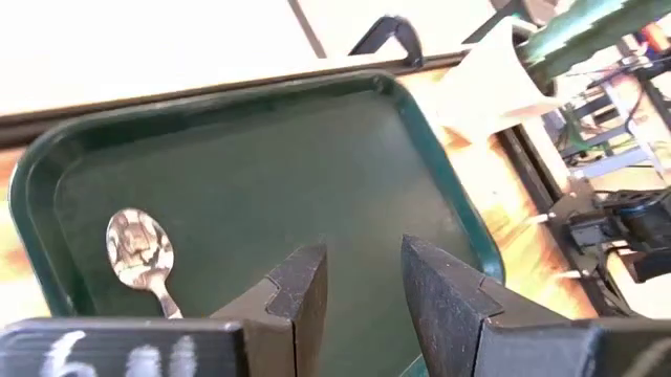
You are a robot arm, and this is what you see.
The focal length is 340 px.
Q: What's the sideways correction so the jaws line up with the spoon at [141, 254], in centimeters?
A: 16.1 left
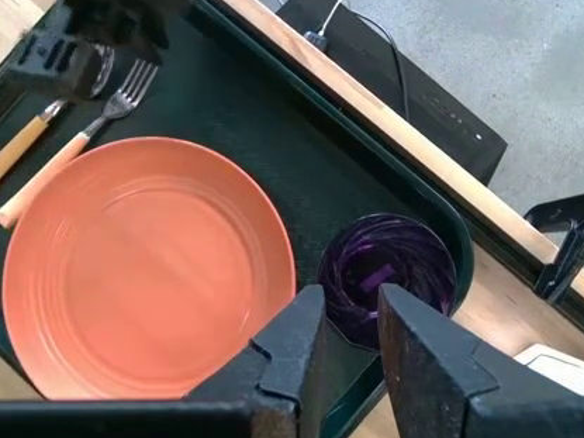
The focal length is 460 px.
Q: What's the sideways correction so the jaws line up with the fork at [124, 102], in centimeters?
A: 18.7 left
